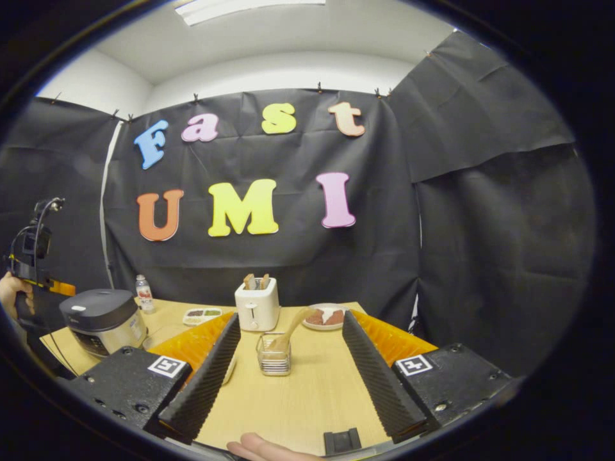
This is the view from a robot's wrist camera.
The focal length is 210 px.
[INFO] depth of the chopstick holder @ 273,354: 390 millimetres.
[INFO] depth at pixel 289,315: 779 millimetres.
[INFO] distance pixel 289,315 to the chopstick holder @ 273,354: 395 millimetres.
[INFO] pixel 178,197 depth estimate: 941 millimetres.
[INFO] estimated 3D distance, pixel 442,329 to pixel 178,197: 1572 millimetres.
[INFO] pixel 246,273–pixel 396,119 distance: 1331 millimetres.
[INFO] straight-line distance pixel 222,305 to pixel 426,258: 1094 millimetres.
